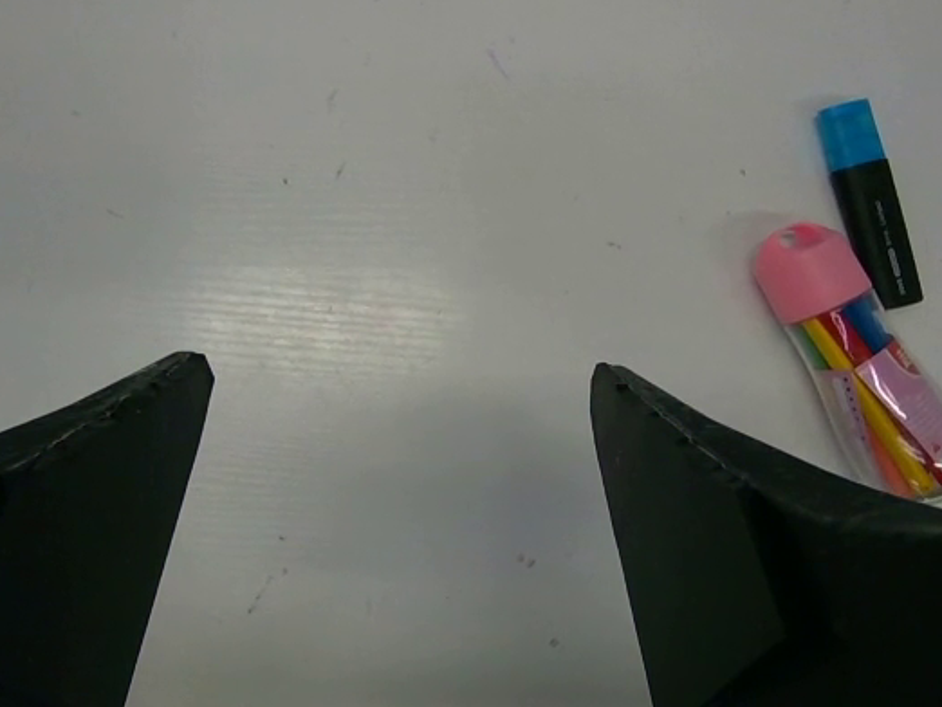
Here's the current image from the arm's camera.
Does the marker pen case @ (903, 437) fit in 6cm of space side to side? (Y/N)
Y
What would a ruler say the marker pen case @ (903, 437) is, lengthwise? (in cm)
13.2
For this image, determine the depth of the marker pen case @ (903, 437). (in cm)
30.4
